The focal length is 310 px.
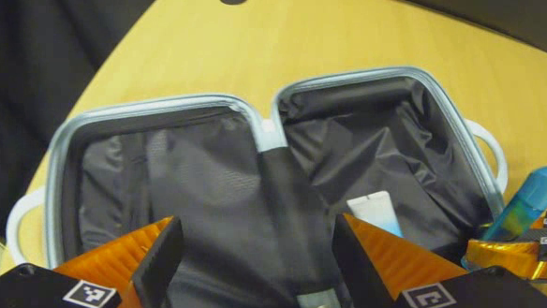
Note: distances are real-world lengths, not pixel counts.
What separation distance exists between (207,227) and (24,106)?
2.380 ft

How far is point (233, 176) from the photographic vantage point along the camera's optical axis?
279 mm

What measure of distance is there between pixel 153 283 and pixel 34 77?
0.81m

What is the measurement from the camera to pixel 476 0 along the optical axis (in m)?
0.46

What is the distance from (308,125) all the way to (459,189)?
206mm

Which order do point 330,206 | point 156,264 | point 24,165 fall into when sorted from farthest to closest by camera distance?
point 24,165 > point 330,206 > point 156,264

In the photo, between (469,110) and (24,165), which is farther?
(24,165)

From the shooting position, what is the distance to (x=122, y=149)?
0.28m

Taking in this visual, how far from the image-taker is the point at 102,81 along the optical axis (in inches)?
14.37

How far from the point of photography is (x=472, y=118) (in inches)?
15.73

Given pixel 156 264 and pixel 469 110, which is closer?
pixel 156 264

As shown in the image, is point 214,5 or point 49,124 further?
point 49,124

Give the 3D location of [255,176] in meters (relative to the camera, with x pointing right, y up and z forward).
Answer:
(-0.017, -0.024, 0.279)

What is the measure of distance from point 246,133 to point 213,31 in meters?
0.25

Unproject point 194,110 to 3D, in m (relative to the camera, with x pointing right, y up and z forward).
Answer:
(-0.080, 0.048, 0.292)

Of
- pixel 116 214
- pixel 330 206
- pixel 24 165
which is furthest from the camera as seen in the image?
pixel 24 165

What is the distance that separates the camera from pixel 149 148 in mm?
286

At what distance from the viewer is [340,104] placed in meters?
0.34

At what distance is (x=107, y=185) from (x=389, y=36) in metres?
0.51

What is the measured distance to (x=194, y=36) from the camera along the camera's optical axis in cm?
42.4

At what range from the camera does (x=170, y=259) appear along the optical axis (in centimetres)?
12.6

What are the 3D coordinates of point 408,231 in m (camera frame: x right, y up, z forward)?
(0.150, -0.104, 0.305)

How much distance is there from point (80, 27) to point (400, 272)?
907 millimetres
